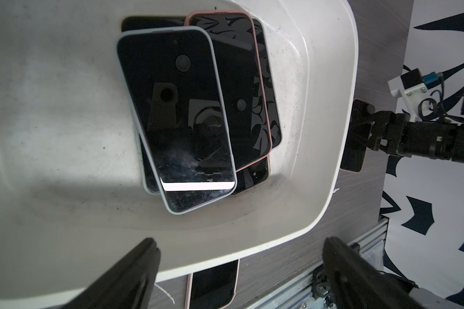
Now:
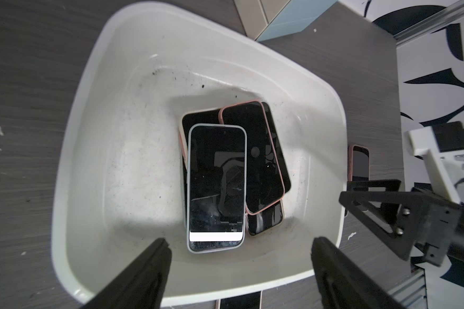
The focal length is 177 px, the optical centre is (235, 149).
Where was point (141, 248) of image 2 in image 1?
[81, 215]
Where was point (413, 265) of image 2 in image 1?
[380, 215]
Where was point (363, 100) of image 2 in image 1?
[370, 42]
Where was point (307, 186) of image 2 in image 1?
[298, 141]
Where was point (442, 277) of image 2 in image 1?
[403, 224]
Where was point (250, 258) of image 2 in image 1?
[228, 221]
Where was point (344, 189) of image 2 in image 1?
[343, 145]
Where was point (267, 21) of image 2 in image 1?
out of view
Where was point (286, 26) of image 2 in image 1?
out of view
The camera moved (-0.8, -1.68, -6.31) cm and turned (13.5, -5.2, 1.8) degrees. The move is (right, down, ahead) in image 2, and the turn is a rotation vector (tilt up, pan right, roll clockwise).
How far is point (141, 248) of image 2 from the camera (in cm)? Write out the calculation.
Same point in image 1: (81, 215)
Lens distortion: small, but non-square pixels can throw off triangulation
Depth ~ 22.1 cm
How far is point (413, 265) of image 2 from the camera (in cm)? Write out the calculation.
Same point in image 1: (380, 215)
Lens distortion: small, but non-square pixels can throw off triangulation
Depth ~ 54.5 cm
